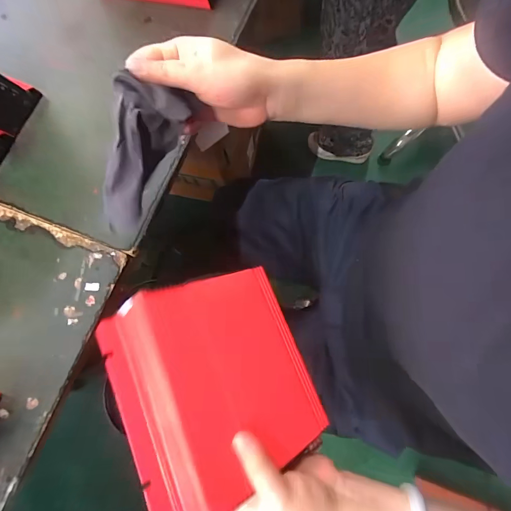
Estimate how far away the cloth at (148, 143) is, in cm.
27.8
